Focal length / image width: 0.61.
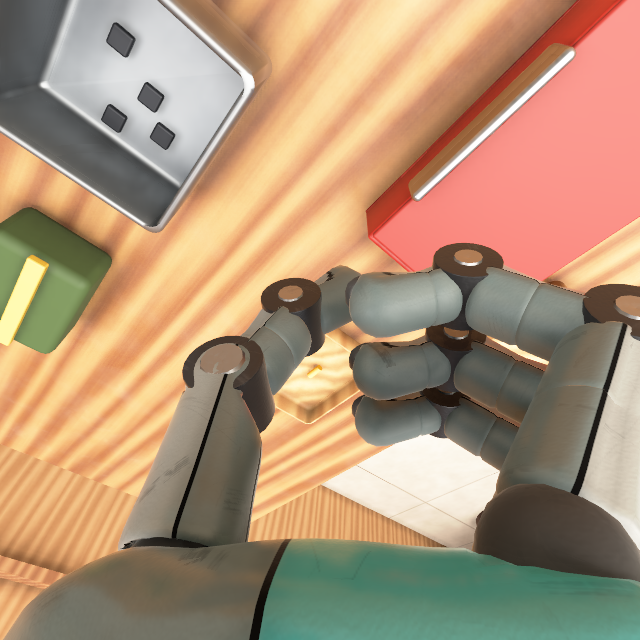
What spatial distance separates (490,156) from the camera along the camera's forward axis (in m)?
0.28

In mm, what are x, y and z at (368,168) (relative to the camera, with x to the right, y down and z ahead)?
(42, -131, 345)

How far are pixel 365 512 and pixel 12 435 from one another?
2.06m

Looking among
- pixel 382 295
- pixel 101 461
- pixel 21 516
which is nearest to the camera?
pixel 382 295

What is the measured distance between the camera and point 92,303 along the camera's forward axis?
1.504 ft

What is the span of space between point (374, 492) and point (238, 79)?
7.457 feet

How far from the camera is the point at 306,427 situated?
1.922 feet

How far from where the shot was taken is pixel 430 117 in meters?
0.32

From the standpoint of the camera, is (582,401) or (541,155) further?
(541,155)

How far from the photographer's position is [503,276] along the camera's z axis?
7.4 centimetres

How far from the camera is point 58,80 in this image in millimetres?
310

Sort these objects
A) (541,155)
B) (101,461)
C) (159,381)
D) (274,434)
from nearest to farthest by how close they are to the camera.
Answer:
(541,155)
(159,381)
(274,434)
(101,461)

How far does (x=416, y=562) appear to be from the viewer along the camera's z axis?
0.04 m

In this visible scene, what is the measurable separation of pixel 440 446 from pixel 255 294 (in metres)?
1.74

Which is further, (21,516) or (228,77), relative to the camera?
(21,516)

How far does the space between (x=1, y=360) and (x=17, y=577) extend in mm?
1049

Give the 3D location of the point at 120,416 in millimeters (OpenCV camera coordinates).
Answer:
(-297, 144, 594)

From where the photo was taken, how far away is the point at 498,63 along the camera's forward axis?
29.2 cm

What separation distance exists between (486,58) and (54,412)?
68.5 cm

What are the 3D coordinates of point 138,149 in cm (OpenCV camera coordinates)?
(-15.5, -14.5, 34.0)

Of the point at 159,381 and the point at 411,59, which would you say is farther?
the point at 159,381

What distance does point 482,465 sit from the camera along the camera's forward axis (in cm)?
200.4

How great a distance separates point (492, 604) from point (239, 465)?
0.159 ft
